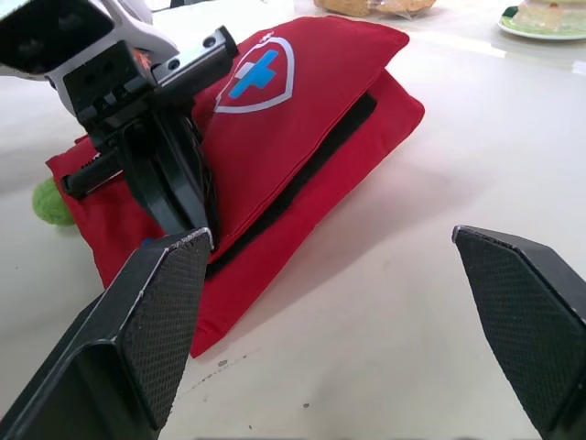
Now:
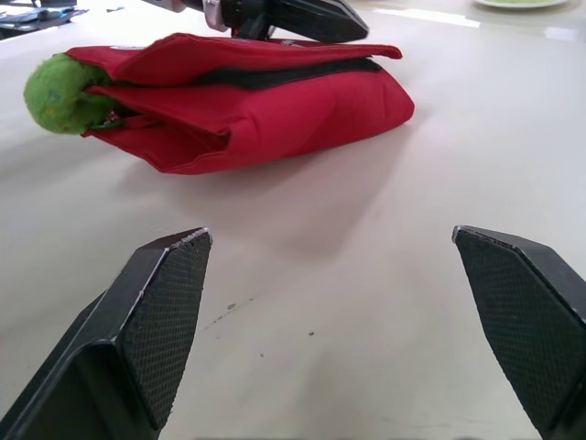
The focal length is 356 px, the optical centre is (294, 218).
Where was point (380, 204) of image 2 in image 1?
[389, 256]
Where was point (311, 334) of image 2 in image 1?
[305, 405]
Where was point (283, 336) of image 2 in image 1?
[275, 405]
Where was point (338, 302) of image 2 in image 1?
[336, 370]
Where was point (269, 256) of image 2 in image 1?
[268, 307]
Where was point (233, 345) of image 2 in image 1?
[221, 410]
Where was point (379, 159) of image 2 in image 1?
[391, 203]
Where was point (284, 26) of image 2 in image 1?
hidden
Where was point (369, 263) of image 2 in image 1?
[373, 326]
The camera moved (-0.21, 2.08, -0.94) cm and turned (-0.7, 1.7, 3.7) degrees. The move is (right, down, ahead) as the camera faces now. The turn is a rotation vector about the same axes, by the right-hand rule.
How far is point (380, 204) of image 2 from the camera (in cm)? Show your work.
Match in image 1: (389, 256)
Lens distortion: small
With the camera's turn undone = (389, 256) rotated by (0.7, -1.7, -3.7) degrees = (380, 246)
Disparity in y = 246 - 204 = 42 px
Pixels from centre = 246 - 218 = 28 px
Depth = (focal length × move down - pixels from centre × move ahead) / disparity = (356 × 2.08 - 28 × (-0.94)) / 42 = (740.48 - (-26.32)) / 42 = 766.8 / 42 = 18.3 cm
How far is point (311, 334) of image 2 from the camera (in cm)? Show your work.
Match in image 1: (305, 405)
Lens distortion: small
With the camera's turn undone = (305, 405) rotated by (0.7, -1.7, -3.7) degrees = (306, 399)
Disparity in y = 399 - 334 = 65 px
Pixels from centre = 399 - 218 = 181 px
Depth = (focal length × move down - pixels from centre × move ahead) / disparity = (356 × 2.08 - 181 × (-0.94)) / 65 = (740.48 - (-170.14)) / 65 = 910.62 / 65 = 14.0 cm
